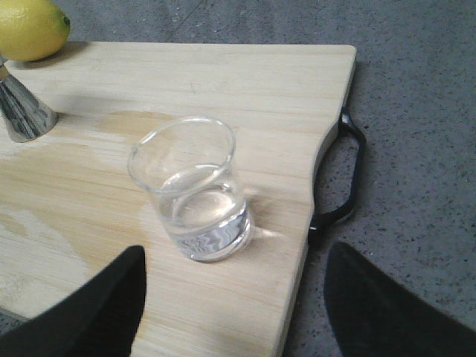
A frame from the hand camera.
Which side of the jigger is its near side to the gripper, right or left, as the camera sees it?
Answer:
right
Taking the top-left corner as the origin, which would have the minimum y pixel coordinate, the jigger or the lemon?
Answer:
the lemon
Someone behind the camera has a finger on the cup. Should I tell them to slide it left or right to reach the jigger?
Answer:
left
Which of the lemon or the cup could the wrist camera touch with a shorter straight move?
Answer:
the cup
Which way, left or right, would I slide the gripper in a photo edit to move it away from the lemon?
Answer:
right
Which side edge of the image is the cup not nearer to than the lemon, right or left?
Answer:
left
